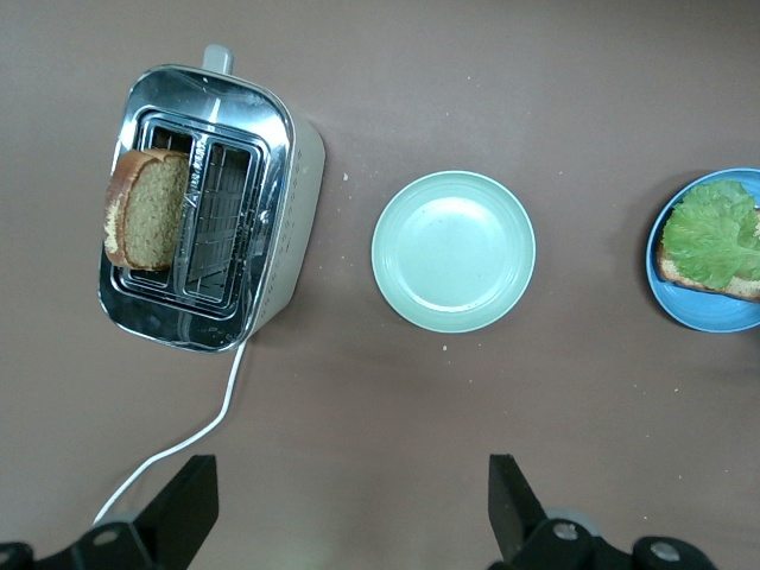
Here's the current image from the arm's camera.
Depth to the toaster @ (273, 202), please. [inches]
Approximately 16 inches.
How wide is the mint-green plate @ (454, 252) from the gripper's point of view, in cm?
Approximately 20 centimeters.
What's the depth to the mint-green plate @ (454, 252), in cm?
Approximately 58 centimeters.
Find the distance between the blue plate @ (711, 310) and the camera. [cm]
Approximately 57 centimeters.
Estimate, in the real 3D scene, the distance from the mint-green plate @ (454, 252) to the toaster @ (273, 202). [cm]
Approximately 26 centimeters.
